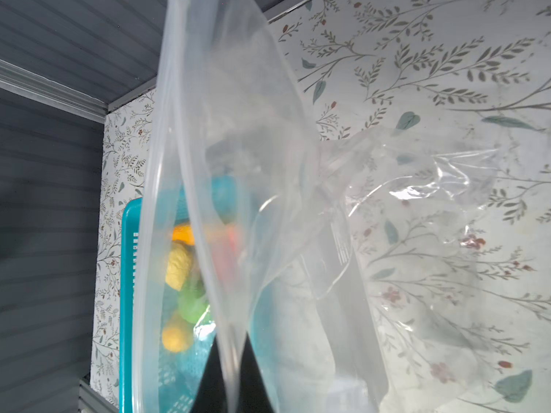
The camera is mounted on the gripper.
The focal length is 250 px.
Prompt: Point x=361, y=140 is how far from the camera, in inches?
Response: Close to 13.0 in.

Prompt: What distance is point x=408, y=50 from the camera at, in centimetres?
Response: Depth: 31.6 cm.

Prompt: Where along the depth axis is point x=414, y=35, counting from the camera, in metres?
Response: It's about 0.314 m away.

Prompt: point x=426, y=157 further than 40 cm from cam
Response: No

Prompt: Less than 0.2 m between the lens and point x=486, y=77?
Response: No

